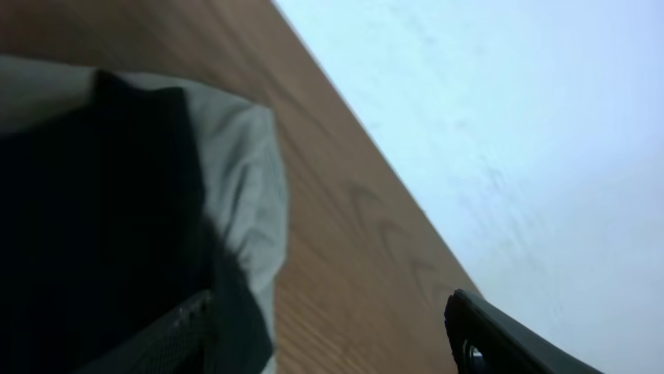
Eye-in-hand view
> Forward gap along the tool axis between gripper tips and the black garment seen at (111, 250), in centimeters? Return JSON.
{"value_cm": 7.6}
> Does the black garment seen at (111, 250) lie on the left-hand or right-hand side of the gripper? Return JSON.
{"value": "left"}
